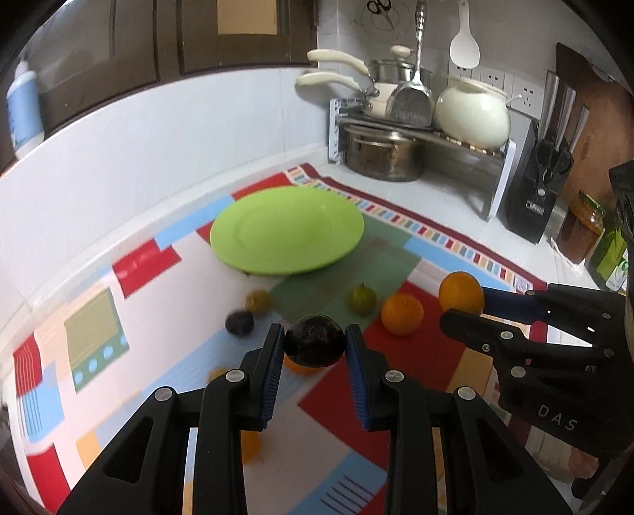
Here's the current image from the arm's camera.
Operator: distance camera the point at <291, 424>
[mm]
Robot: 167mm
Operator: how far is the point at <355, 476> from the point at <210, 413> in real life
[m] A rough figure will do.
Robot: 0.15m
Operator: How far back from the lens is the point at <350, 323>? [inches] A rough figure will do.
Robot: 9in
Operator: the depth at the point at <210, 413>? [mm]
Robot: 56mm
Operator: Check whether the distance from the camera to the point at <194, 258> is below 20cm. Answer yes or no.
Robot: no
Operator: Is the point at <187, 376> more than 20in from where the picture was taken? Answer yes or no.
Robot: no
